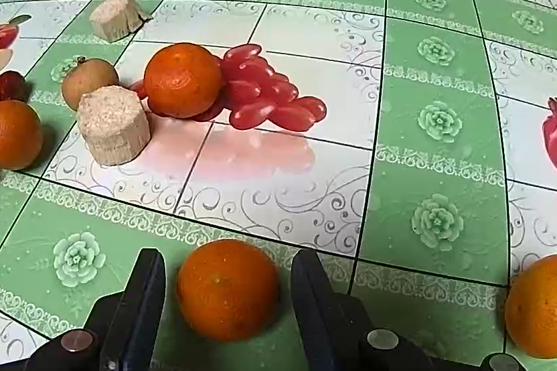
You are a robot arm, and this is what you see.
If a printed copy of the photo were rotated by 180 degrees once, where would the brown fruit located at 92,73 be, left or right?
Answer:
right
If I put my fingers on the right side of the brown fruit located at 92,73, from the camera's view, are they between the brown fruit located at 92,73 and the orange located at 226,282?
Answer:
yes
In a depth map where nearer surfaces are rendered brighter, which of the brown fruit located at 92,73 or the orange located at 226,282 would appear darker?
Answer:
the brown fruit
